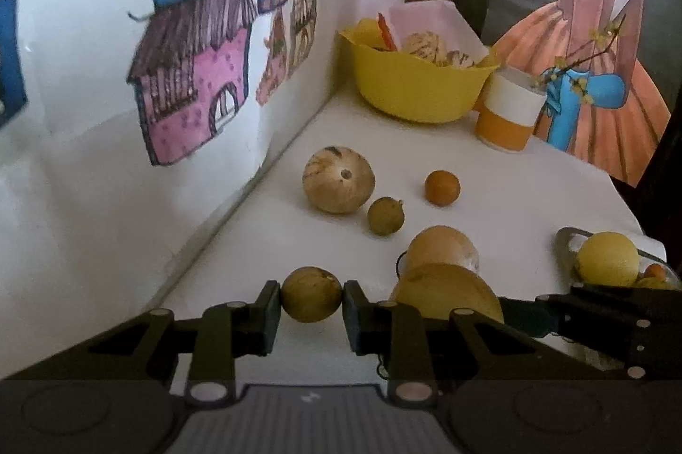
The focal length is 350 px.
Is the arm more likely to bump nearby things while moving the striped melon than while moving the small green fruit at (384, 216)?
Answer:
yes
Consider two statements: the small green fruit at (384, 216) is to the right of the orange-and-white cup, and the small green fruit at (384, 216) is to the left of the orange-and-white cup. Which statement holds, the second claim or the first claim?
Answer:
the second claim
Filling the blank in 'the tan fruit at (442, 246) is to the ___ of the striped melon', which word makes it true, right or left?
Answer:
right
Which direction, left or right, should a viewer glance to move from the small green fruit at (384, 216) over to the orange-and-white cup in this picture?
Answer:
right
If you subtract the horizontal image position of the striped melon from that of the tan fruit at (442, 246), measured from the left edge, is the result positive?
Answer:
yes
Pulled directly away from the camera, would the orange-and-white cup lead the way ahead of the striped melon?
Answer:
yes
